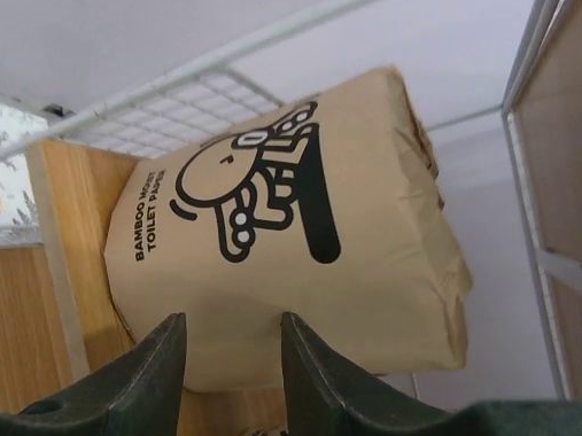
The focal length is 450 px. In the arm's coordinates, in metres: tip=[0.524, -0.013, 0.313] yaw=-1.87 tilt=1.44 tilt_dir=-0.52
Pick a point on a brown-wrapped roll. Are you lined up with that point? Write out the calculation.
Brown-wrapped roll: pixel (294, 236)
Spot straight below the gripper: (123, 341)
Gap right in the picture ≈ -0.004 m
Gap up in the picture ≈ 0.024 m
Picture right, in the arm's axes = (cos(yaw), sin(yaw)) = (cos(-1.87), sin(-1.87)) = (-0.295, -0.956)
Picture up, in the arm's axes = (-sin(yaw), cos(yaw)) = (0.956, -0.295)
Move = gap right * picture right + gap up * picture up = -0.004 * (-0.295, -0.956) + 0.024 * (0.956, -0.295) = (0.024, -0.003) m
Target = tip + move = (0.524, -0.013) + (0.024, -0.003) = (0.548, -0.016) m
Length of the move = sqrt(0.024^2 + (-0.003)^2) = 0.024 m
Lined up (within 0.02 m)? 0.024 >= 0.02, so no
